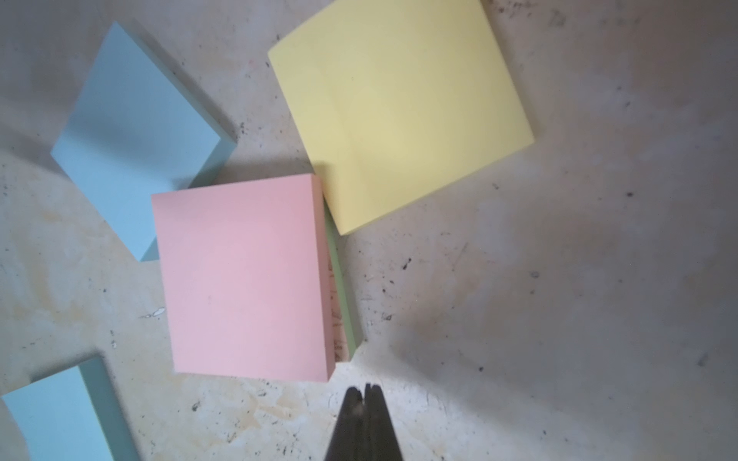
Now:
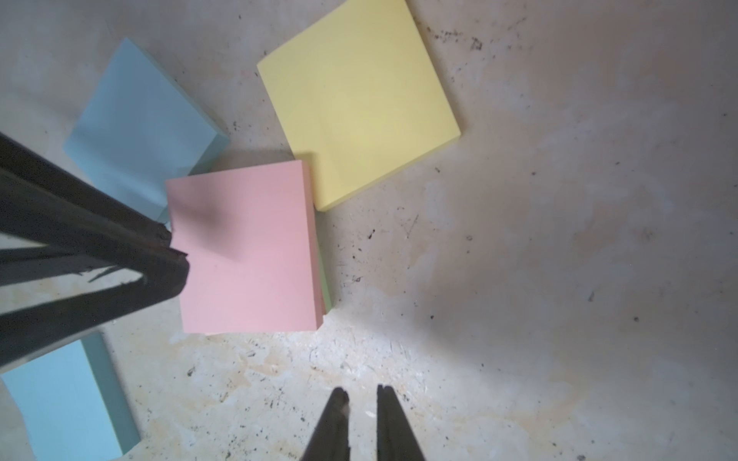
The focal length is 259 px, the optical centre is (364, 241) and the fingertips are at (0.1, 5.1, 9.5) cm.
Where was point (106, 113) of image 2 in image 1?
[96, 114]
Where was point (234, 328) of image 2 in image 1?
[230, 372]
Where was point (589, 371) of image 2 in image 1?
[695, 456]
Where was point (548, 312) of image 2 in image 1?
[640, 375]
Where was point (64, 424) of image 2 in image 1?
[65, 452]
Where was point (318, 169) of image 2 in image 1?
[336, 185]
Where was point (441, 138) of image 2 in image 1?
[507, 147]
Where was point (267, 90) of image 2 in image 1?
[280, 84]
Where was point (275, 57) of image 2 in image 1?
[290, 42]
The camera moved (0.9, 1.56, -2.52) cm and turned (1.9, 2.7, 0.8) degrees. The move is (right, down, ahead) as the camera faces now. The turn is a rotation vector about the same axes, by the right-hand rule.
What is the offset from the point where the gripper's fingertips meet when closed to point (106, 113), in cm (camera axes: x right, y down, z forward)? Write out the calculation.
Match in image 1: (96, 114)
Lens distortion: small
With the camera's turn undone = (96, 114) rotated by (-1.9, -2.7, -0.8) degrees = (72, 122)
Shift in x = 72 − 106 = -34 px
Pixels from centre = 72 − 364 = -292 px
Depth = (focal length × move right − pixels from centre × move ahead) / shift = (259 × 0.9 − (-292) × (-2.52)) / (-34) = (233.1 − 735.84) / (-34) = -502.74 / (-34) = 14.8 cm
Right of the camera ≈ -14.8 cm
Down from the camera ≈ -6.9 cm
Offset = (right, down, depth) − fingertips = (-14.8, -6.9, 14.8) − (0.1, 5.1, 9.5) = (-14.9, -12.0, 5.3) cm
Is that point where the fingertips would close? no
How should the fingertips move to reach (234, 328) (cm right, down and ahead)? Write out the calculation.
Match in image 1: (230, 372)
Lens distortion: small
With the camera's turn undone = (230, 372) rotated by (-1.9, -2.7, -0.8) degrees = (214, 389)
Shift in y = 389 − 328 = 61 px
Pixels from centre = 389 − 241 = 148 px
Depth = (focal length × move down − pixels from centre × move ahead) / shift = (259 × 1.56 − 148 × (-2.52)) / 61 = (404.04 − (-372.96)) / 61 = 777 / 61 = 12.7 cm
Right of the camera ≈ -6.3 cm
Down from the camera ≈ 4.0 cm
Offset = (right, down, depth) − fingertips = (-6.3, 4.0, 12.7) − (0.1, 5.1, 9.5) = (-6.4, -1.1, 3.2) cm
Is that point where the fingertips would close? no
